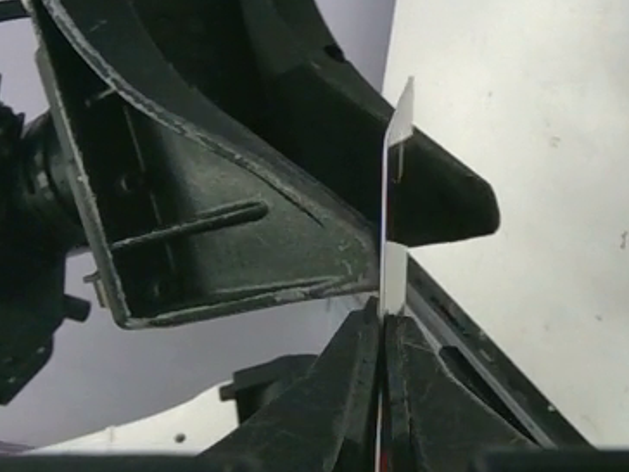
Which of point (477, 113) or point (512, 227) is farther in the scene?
point (477, 113)

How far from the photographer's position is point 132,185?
21.3 cm

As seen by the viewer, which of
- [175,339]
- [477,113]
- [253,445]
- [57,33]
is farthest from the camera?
[175,339]

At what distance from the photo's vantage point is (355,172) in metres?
0.222

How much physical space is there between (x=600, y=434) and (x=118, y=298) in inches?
10.61

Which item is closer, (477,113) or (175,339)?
(477,113)

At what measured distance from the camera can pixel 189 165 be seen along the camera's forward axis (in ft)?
0.662

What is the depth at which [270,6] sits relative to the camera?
9.28 inches

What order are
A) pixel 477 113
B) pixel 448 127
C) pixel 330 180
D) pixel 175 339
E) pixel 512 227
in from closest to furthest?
pixel 330 180
pixel 512 227
pixel 477 113
pixel 448 127
pixel 175 339

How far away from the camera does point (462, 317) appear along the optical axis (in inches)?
20.38

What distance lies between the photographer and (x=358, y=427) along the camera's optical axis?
0.287ft

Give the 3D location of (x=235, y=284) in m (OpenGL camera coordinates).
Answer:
(-0.020, -0.013, -0.199)

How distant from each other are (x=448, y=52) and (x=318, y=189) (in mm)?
407

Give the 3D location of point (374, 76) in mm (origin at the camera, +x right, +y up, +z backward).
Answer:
(59, 153, -721)

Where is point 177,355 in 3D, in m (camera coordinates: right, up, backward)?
(-0.137, -0.121, -0.780)

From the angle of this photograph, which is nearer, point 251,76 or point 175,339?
point 251,76

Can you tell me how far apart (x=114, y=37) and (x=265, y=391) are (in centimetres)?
32.1

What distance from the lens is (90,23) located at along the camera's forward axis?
0.198m

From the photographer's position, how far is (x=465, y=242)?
520 millimetres

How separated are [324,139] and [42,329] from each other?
6.40 inches

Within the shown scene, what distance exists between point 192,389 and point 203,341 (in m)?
0.056

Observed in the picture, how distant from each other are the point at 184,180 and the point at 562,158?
270 millimetres

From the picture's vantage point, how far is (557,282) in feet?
1.351
